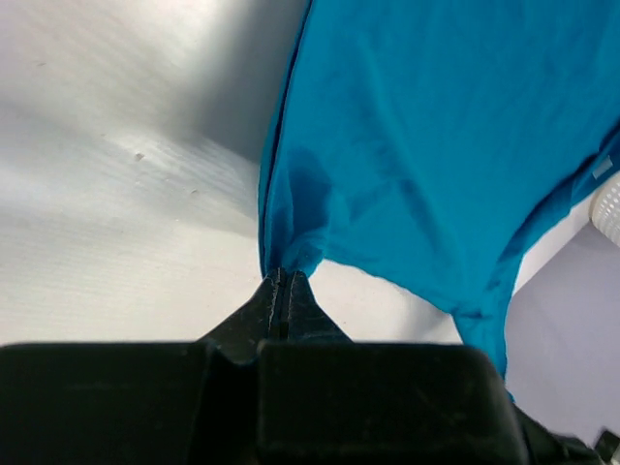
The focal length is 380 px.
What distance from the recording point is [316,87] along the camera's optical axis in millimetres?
187

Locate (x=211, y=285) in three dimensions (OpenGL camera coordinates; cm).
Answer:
(-5.7, -3.1, -23.9)

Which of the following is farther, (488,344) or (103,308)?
(488,344)

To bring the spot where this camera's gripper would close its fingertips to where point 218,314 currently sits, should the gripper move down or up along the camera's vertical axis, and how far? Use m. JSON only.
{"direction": "down", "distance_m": 0.037}

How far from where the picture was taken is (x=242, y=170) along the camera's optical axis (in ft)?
0.642

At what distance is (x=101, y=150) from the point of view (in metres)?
0.150

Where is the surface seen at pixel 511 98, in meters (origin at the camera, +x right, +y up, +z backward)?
(0.155, 0.102, -0.278)

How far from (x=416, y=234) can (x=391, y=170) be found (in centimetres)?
8.8

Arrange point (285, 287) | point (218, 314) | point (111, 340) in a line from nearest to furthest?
point (285, 287)
point (111, 340)
point (218, 314)

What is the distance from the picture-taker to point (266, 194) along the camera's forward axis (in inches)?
8.23

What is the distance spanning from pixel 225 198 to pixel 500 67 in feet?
0.659

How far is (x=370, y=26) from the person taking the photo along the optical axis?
0.181m

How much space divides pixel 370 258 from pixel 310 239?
8.7 centimetres

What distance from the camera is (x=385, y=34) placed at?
0.188 metres

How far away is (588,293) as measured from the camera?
758 mm

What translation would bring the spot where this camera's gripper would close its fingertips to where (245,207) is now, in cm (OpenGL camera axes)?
(-2.7, 3.3, -6.4)

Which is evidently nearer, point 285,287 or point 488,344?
point 285,287

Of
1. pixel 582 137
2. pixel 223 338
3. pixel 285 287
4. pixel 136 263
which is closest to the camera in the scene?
pixel 223 338

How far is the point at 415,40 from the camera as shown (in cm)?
20.0

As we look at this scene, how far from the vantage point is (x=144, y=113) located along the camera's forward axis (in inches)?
5.94

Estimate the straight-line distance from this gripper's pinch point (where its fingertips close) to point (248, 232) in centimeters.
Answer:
8.5

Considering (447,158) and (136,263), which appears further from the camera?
(447,158)

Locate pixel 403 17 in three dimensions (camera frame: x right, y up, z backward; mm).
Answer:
(50, 109, -187)

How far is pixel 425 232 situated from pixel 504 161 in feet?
0.310

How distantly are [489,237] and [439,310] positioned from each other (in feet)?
0.601

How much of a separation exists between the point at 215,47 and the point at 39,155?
0.256 ft

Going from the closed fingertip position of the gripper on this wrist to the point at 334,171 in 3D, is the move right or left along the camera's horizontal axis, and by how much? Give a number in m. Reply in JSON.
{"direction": "right", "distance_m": 0.025}
